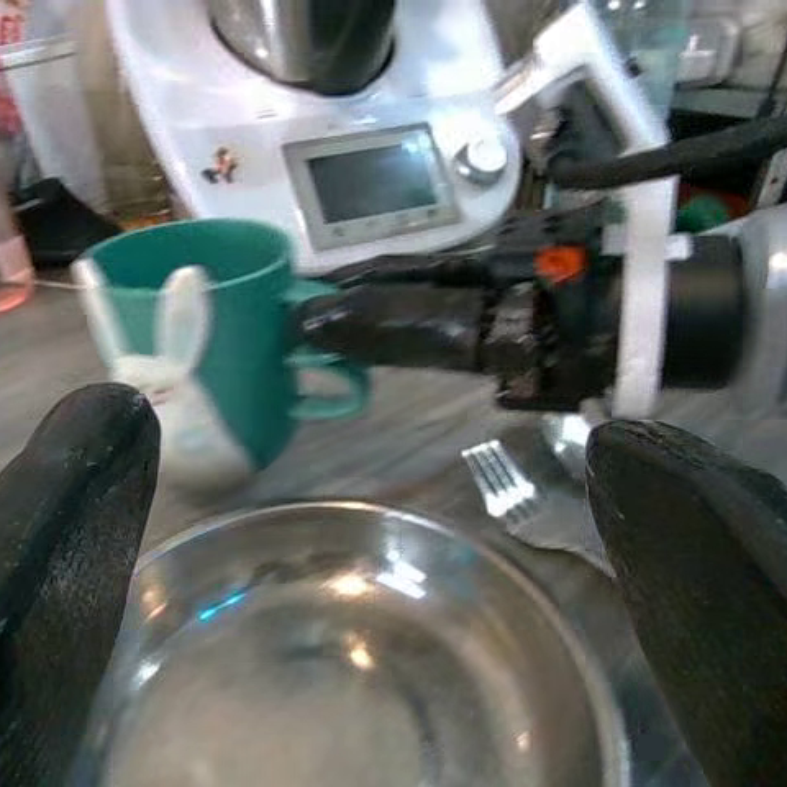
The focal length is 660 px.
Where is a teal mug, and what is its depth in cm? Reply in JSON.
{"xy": [215, 356], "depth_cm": 23.5}
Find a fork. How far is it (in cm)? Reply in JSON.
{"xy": [510, 495], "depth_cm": 27.9}
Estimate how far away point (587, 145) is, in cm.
16.2
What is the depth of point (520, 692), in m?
0.190
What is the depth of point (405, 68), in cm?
51.7
